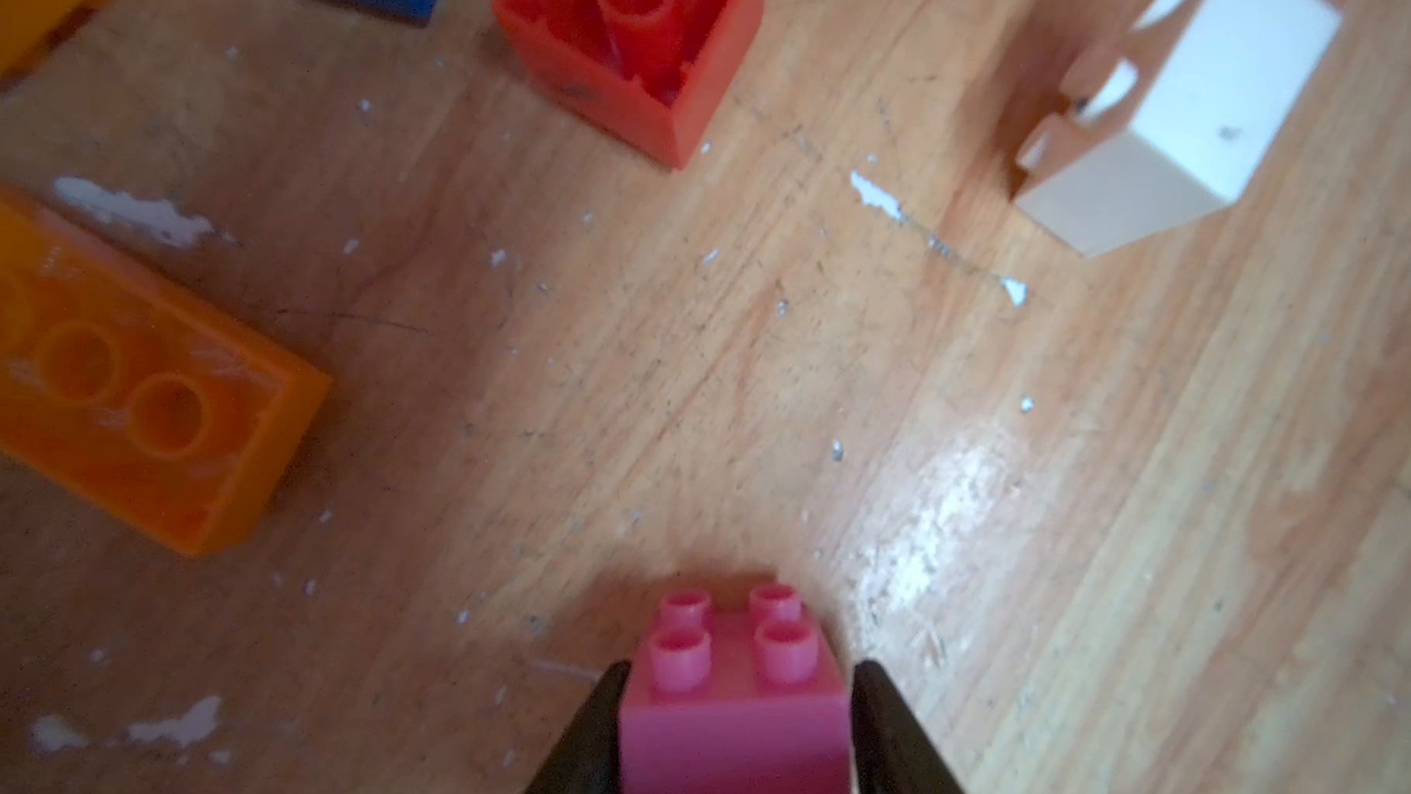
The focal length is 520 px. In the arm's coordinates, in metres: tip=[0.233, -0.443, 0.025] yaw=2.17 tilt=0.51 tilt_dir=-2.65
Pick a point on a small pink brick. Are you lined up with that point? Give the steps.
Small pink brick: at (734, 755)
Spot straight below the gripper: (742, 687)
Offset right in the picture ≈ -0.002 m
Offset up in the picture ≈ 0.003 m
Picture right, in the arm's axes = (cos(yaw), sin(yaw)) = (cos(2.17), sin(2.17)) = (-0.564, 0.826)
Picture up, in the arm's axes = (-sin(yaw), cos(yaw)) = (-0.826, -0.564)
Move = offset right × picture right + offset up × picture up = -0.002 × (-0.564, 0.826) + 0.003 × (-0.826, -0.564) = (-0.001, -0.003) m
New position = tip + move = (0.233, -0.443) + (-0.001, -0.003) = (0.232, -0.446) m
Length of the move = √((-0.001)² + (-0.003)²) = 0.003 m
Lined up (within 0.02 m)? 0.003 < 0.02, so yes
